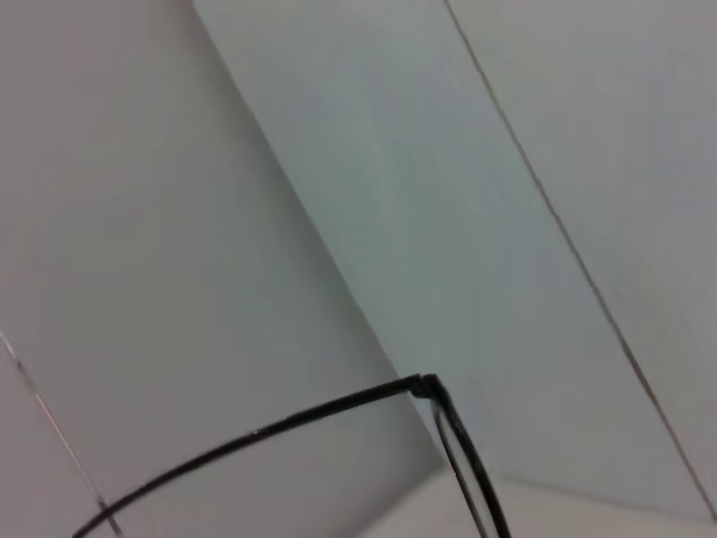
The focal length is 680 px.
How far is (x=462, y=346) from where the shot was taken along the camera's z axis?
2.363ft

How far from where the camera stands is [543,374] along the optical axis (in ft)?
2.10

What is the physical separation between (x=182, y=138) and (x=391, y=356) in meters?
0.37

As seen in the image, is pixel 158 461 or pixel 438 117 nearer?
pixel 438 117

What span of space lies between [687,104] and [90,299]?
0.60 meters

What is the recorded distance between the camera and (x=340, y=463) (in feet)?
2.75

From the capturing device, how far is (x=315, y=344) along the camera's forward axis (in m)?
0.84

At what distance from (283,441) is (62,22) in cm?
53.2

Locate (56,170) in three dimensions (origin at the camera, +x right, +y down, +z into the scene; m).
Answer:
(-0.331, -0.107, 0.732)

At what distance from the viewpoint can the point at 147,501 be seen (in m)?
0.74

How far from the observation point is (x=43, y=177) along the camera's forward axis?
2.383ft

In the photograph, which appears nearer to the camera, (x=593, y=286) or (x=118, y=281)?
(x=593, y=286)

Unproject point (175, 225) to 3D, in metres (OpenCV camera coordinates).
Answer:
(-0.219, -0.052, 0.781)

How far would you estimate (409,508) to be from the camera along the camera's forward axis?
2.718ft

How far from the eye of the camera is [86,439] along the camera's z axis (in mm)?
719

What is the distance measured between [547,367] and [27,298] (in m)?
0.53

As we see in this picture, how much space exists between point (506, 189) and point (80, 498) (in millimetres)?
533

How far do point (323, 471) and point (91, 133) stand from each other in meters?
0.47

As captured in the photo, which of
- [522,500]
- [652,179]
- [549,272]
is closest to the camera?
[652,179]

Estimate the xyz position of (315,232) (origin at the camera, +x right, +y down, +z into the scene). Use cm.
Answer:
(-6.4, -4.8, 85.7)

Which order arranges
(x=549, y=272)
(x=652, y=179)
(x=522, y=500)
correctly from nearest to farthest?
(x=652, y=179)
(x=549, y=272)
(x=522, y=500)

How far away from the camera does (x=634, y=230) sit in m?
0.48

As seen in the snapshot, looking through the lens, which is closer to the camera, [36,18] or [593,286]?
[593,286]
